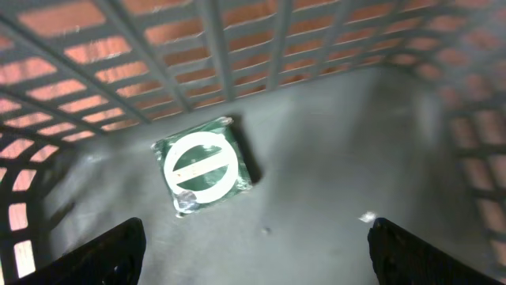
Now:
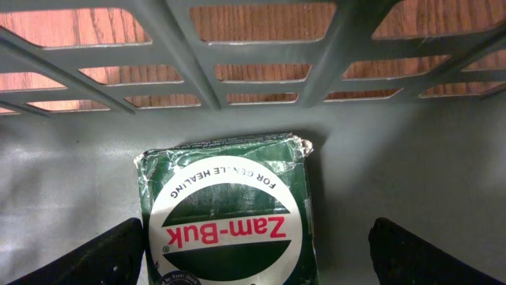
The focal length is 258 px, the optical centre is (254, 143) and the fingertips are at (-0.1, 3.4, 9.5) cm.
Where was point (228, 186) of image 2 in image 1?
[197, 146]
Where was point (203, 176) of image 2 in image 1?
[185, 144]
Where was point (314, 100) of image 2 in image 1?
[230, 98]
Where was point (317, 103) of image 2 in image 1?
[234, 99]
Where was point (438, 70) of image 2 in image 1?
[274, 73]
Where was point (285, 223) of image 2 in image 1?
[227, 155]
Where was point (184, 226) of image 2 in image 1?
[182, 169]
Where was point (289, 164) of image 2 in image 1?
[222, 128]
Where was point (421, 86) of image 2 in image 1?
[271, 82]
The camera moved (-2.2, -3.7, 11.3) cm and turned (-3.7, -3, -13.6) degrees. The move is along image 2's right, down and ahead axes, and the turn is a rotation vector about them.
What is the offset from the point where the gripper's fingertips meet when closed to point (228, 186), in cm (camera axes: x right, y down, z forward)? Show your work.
In image 1: (197, 146)
Lens distortion: small
Corrected for the turn = (197, 146) rotated by (3.7, 3, 13.6) degrees = (214, 118)
Disparity in y = 118 - 186 = -68 px
Pixels from centre = 118 - 143 = -25 px
Depth = (focal length * move down - pixels from centre * move ahead) / disparity = (258 * (-3.7) - (-25) * 11.3) / (-68) = (-954.6 - (-282.5)) / (-68) = -672.1 / (-68) = 9.9 cm
Right of the camera = (x - centre x) * depth / focal length = (228 - 254) * 9.9 / 258 = -1.0 cm
Down from the camera = (y - centre y) * depth / focal length = (186 - 143) * 9.9 / 258 = 1.6 cm
From the fingertips = (right, down, depth) - fingertips = (-1.0, 1.6, 9.9) - (-0.1, 3.4, 9.5) = (-0.9, -1.8, 0.4) cm
Between the fingers? maybe
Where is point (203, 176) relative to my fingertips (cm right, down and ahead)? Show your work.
In image 1: (185, 144)
Lens distortion: small
Corrected for the turn = (185, 144) rotated by (3.7, 3, 13.6) degrees = (203, 113)
Disparity in y = 113 - 176 = -63 px
Pixels from centre = 113 - 143 = -30 px
Depth = (focal length * move down - pixels from centre * move ahead) / disparity = (258 * (-3.7) - (-30) * 11.3) / (-63) = (-954.6 - (-339)) / (-63) = -615.6 / (-63) = 9.8 cm
Right of the camera = (x - centre x) * depth / focal length = (203 - 254) * 9.8 / 258 = -1.9 cm
Down from the camera = (y - centre y) * depth / focal length = (176 - 143) * 9.8 / 258 = 1.3 cm
From the fingertips = (right, down, depth) - fingertips = (-1.9, 1.3, 9.8) - (-0.1, 3.4, 9.5) = (-1.8, -2.1, 0.3) cm
Between the fingers? maybe
